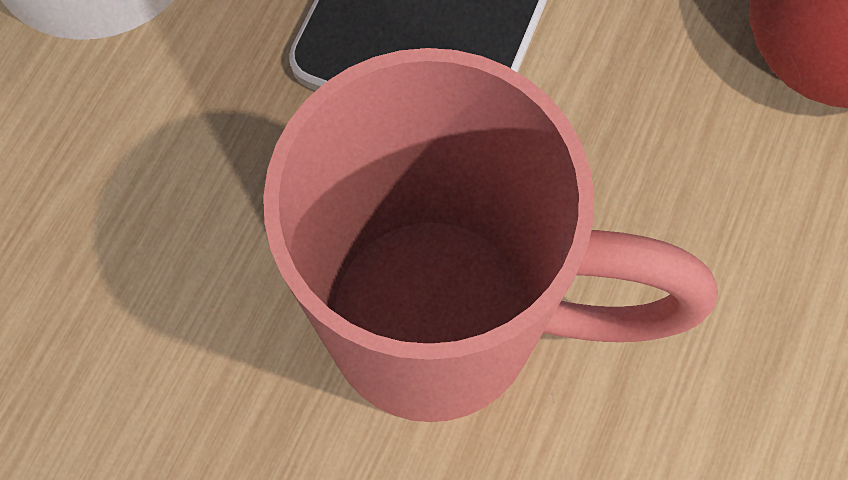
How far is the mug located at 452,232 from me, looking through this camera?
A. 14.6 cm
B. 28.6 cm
B
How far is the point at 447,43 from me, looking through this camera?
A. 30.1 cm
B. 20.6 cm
A
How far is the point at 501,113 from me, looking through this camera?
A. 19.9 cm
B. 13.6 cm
A
